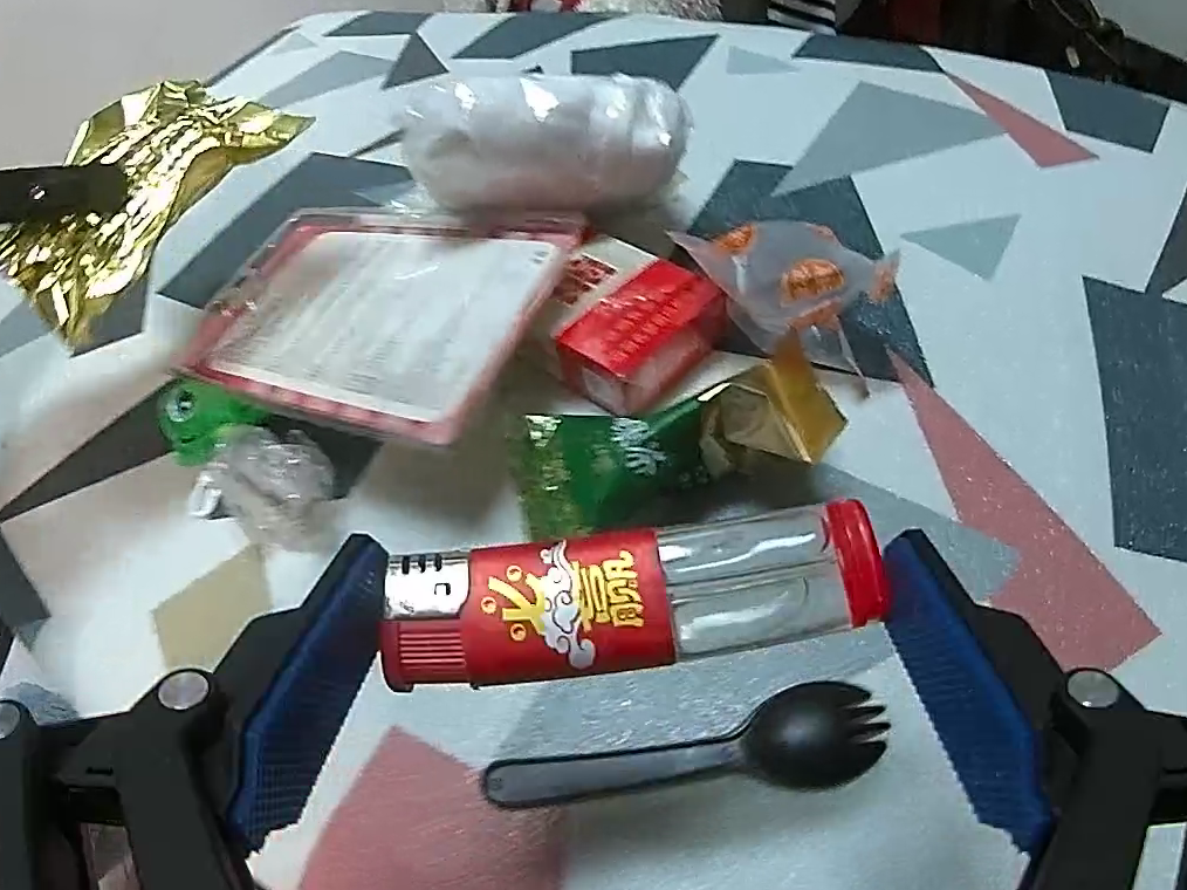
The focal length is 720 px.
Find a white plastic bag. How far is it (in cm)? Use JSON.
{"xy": [546, 139], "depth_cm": 25.6}
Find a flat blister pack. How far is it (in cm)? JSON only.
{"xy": [392, 319], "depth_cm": 24.6}
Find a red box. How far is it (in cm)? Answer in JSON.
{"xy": [638, 327], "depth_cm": 24.4}
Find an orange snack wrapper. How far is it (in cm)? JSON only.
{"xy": [791, 286], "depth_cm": 22.9}
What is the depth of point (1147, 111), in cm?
39.7
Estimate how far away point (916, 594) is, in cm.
9.5
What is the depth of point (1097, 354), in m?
0.243
